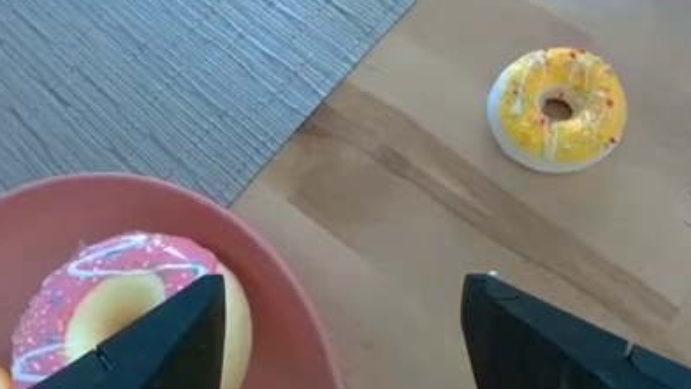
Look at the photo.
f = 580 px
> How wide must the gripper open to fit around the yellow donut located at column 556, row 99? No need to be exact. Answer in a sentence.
The width of the yellow donut located at column 556, row 99 is 48 mm.
